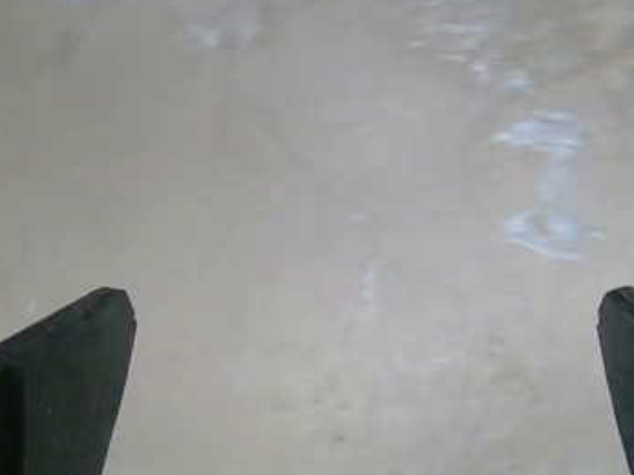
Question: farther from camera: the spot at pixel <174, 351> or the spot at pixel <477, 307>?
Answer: The spot at pixel <174, 351>.

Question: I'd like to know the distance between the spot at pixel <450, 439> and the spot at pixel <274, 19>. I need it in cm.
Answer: Approximately 19.9 centimeters.

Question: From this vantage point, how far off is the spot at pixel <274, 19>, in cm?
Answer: Approximately 33.7 centimeters.

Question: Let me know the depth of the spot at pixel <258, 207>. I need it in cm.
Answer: Approximately 36.5 centimeters.

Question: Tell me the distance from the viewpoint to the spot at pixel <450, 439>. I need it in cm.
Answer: Approximately 35.1 centimeters.

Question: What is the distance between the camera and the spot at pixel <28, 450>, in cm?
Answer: Approximately 10.8 centimeters.

